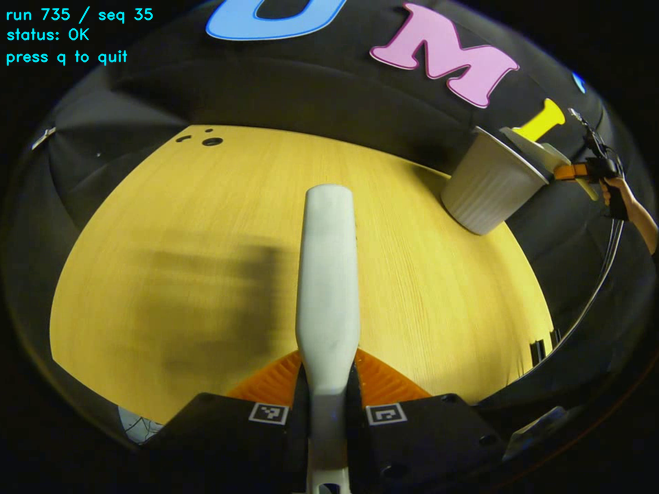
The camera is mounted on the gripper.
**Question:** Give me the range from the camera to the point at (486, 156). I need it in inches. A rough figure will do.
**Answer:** Approximately 14 in.

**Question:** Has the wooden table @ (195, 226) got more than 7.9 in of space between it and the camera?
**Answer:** Yes.

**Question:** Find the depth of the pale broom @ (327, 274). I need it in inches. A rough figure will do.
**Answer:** Approximately 5 in.

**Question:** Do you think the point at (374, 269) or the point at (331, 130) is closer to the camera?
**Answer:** The point at (374, 269).

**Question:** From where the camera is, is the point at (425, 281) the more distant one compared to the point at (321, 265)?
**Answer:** Yes.

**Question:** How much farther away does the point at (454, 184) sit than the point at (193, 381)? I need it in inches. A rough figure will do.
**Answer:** Approximately 12 in.

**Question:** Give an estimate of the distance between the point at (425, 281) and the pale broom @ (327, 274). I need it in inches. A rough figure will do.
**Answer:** Approximately 11 in.

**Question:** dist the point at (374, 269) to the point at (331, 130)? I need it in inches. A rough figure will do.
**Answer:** Approximately 19 in.

